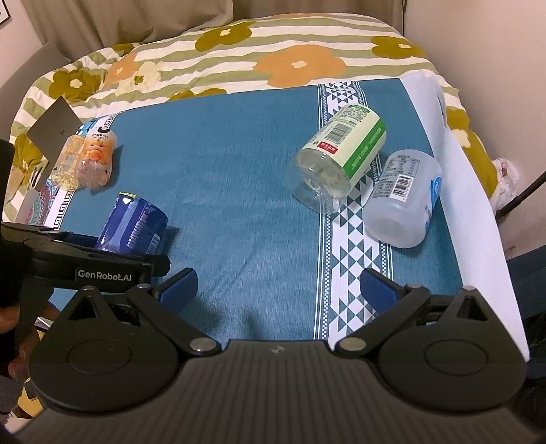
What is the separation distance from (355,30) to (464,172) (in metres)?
0.950

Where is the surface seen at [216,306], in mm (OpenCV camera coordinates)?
(-55, 86, 218)

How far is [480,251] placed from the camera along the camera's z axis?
0.153 m

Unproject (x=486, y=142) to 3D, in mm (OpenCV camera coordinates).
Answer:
(681, -226, 592)

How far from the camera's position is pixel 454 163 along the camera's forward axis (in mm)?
196

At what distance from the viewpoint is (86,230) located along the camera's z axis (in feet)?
0.929

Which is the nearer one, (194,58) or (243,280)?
(243,280)

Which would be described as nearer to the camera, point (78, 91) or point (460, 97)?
point (460, 97)

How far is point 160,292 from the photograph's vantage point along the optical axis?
9.3 cm

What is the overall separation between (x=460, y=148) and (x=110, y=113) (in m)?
1.045

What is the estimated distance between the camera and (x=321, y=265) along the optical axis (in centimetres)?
22.4

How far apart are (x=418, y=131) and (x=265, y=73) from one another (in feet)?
1.886

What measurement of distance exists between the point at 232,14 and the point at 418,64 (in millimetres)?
882

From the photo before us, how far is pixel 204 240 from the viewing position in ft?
0.829

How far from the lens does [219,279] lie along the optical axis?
0.230 m

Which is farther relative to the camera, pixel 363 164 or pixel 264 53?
pixel 264 53

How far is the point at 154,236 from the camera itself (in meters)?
0.223

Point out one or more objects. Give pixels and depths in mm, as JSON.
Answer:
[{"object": "floral quilt", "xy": [273, 44], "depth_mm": 788}]
